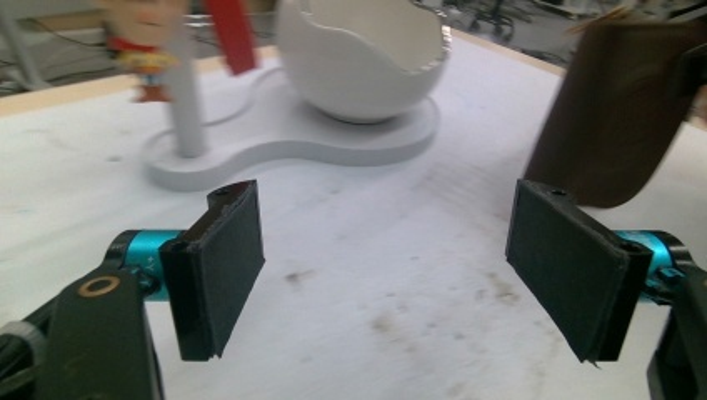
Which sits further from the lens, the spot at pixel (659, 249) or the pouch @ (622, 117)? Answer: pouch @ (622, 117)
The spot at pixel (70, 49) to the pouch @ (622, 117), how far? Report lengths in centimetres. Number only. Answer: 227.9
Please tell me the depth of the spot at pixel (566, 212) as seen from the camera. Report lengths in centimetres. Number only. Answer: 8.3
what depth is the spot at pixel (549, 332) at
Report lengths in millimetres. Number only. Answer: 186
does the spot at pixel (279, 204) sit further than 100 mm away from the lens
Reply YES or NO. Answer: YES
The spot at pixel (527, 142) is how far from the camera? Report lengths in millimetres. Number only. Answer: 337
